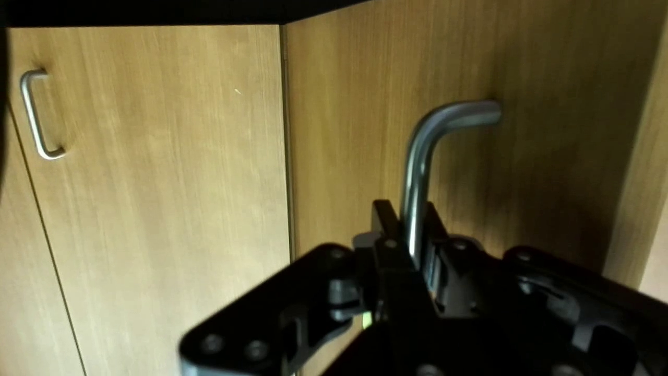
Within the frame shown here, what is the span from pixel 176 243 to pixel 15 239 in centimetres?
22.6

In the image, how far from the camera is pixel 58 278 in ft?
1.778

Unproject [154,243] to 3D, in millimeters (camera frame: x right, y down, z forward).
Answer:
(-240, 73, 512)

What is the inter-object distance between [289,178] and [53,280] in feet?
1.232

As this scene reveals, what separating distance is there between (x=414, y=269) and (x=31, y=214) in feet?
1.922

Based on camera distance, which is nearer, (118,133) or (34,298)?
(118,133)

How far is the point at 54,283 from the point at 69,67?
30.5 centimetres

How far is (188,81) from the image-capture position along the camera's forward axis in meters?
0.440

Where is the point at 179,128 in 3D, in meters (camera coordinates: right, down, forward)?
(-0.186, -0.073, 0.459)

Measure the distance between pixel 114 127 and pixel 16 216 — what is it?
0.201m

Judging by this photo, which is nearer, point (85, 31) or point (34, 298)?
point (85, 31)

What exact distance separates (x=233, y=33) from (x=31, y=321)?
522 mm

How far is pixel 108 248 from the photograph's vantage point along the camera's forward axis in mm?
518

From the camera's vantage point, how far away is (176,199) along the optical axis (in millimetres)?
489

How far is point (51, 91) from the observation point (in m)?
0.455

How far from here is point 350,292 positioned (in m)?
0.121

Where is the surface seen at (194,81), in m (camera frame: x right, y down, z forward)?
(-0.161, -0.123, 0.440)

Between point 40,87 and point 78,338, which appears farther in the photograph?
point 78,338

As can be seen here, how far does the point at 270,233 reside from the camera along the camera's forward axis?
49.9 centimetres

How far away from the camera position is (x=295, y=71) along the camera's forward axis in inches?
16.99

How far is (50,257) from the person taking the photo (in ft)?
1.738
